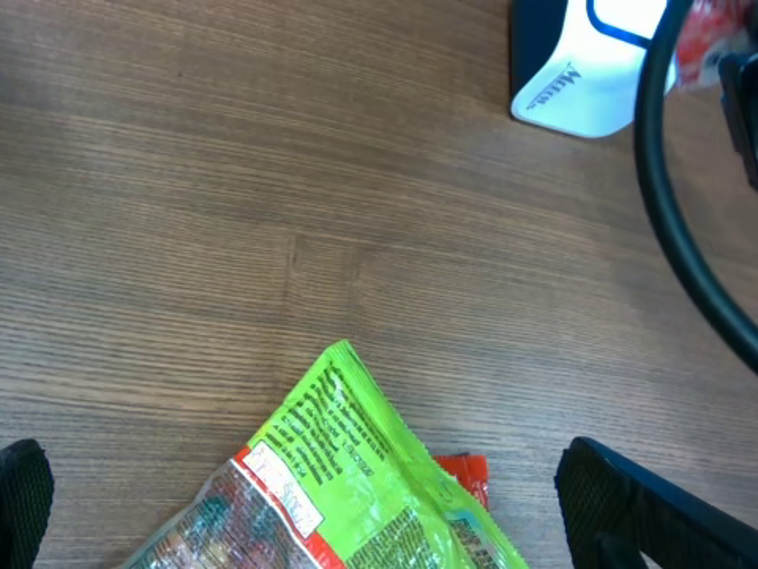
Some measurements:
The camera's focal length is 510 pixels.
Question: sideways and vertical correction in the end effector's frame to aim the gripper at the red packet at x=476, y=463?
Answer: It's 9.0 centimeters right and 13.3 centimeters down.

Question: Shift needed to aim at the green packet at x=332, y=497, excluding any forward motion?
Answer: Translate 1.1 centimeters right and 11.1 centimeters down.

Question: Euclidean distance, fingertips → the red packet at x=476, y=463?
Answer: Close to 20.8 centimeters.

